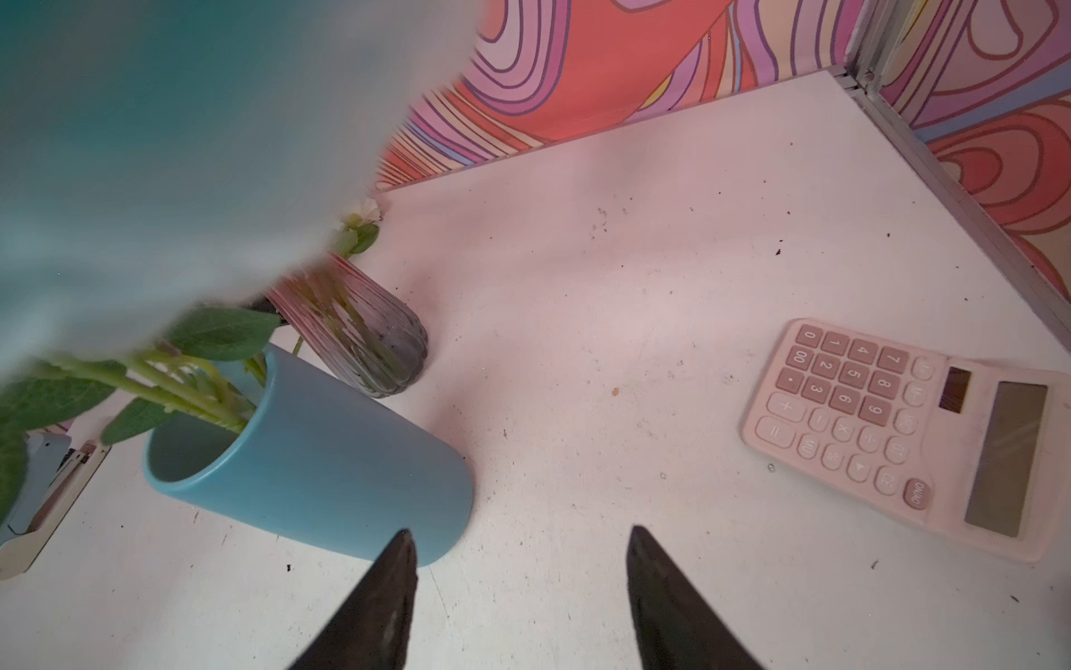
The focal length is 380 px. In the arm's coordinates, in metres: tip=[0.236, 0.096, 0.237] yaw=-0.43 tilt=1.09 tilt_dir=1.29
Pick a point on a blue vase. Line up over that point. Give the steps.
Blue vase: pixel (323, 464)
Spot straight below the gripper: (599, 590)
Error right in the picture ~ -0.119 m
Error up in the picture ~ 0.043 m
Picture right, in the arm's axes = (cos(yaw), sin(yaw)) = (cos(-0.43), sin(-0.43)) = (0.909, -0.417)
Picture up, in the arm's axes = (-sin(yaw), cos(yaw)) = (0.417, 0.909)
Move = error right * picture right + error up * picture up = -0.119 * (0.909, -0.417) + 0.043 * (0.417, 0.909) = (-0.090, 0.089) m
Goal = tip + move = (0.236, 0.096) + (-0.090, 0.089) = (0.146, 0.185) m
Distance to move = sqrt((-0.090)**2 + 0.089**2) = 0.127 m
Lined up already (within 0.02 m)? 0.127 >= 0.02, so no
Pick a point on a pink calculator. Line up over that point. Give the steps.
Pink calculator: pixel (903, 429)
Spot straight below the gripper: (599, 590)
Error right in the picture ~ 0.215 m
Error up in the picture ~ 0.085 m
Picture right, in the arm's axes = (cos(yaw), sin(yaw)) = (cos(-0.43), sin(-0.43)) = (0.909, -0.417)
Picture up, in the arm's axes = (-sin(yaw), cos(yaw)) = (0.417, 0.909)
Move = error right * picture right + error up * picture up = 0.215 * (0.909, -0.417) + 0.085 * (0.417, 0.909) = (0.231, -0.012) m
Goal = tip + move = (0.236, 0.096) + (0.231, -0.012) = (0.467, 0.084) m
Distance to move = sqrt(0.231**2 + (-0.012)**2) = 0.231 m
Lined up already (within 0.02 m)? 0.231 >= 0.02, so no
